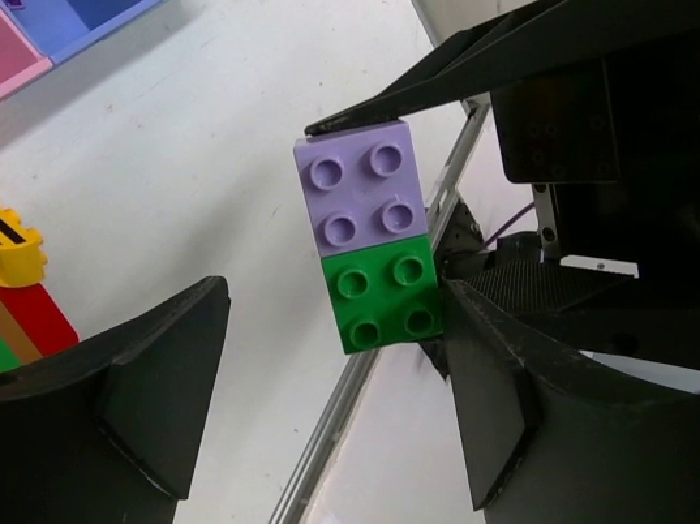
Considering only the image's vertical axis, the way the lilac brick at pixel (x=359, y=176) lies from the green brick at pixel (x=382, y=286) is up.
The vertical direction in the picture that takes the lilac brick at pixel (x=359, y=176) to the yellow lego at pixel (x=12, y=260) is down.
With respect to the yellow lego at pixel (x=12, y=260), the green brick at pixel (x=382, y=286) is positioned to the right in the frame.
Relative to the green brick at pixel (x=382, y=286), the yellow lego at pixel (x=12, y=260) in camera depth is farther.
Pushing the lilac brick at pixel (x=359, y=176) to the yellow lego at pixel (x=12, y=260) moves it, in depth from the camera, farther
In the frame, the yellow lego at pixel (x=12, y=260) relative to the lilac brick at pixel (x=359, y=176) is on the left.
